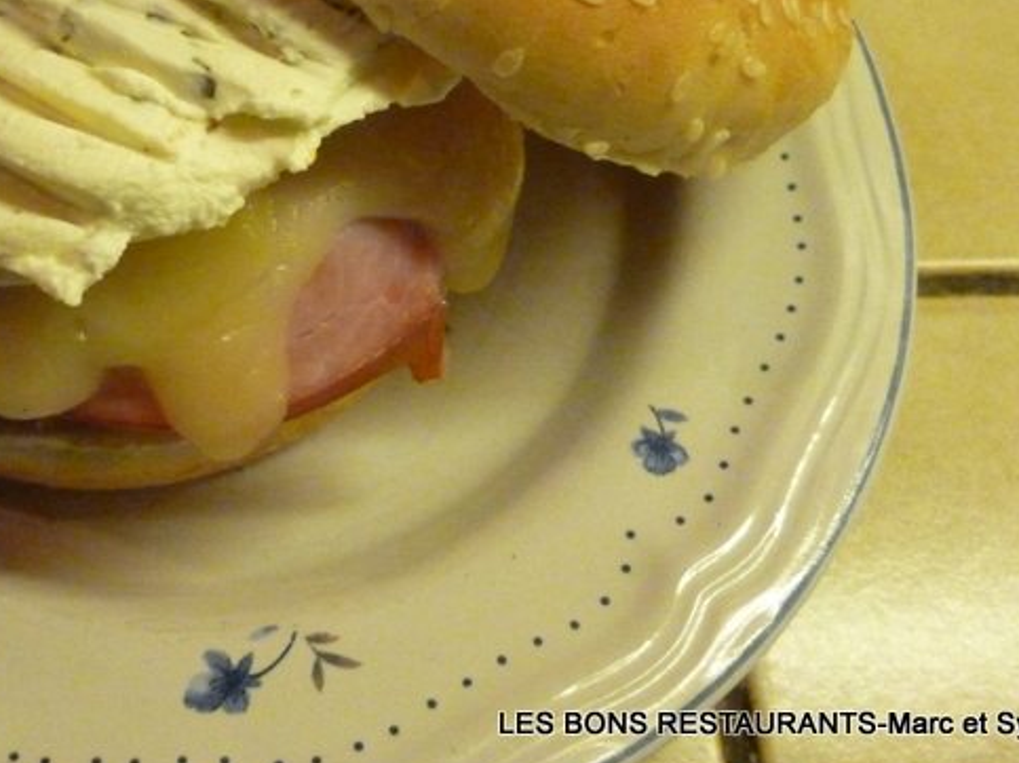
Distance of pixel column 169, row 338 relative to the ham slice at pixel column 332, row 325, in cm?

Approximately 2.7 cm.

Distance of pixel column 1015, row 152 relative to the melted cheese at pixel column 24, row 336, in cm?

Approximately 19.6 cm.

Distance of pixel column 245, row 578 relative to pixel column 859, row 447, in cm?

Approximately 9.3 cm.

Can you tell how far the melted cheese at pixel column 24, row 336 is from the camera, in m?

Approximately 0.232 m.

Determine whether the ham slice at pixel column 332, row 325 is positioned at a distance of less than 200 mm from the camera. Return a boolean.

False

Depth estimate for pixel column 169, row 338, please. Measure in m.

Approximately 0.237 m.

